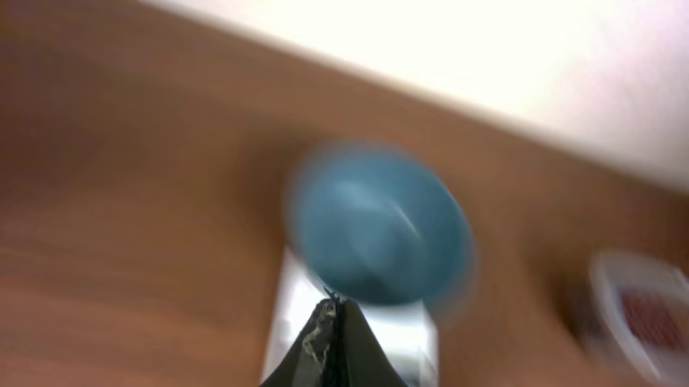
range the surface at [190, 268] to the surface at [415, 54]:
45 cm.
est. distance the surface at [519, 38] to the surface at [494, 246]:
31 cm.
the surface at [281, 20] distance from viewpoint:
53 cm.
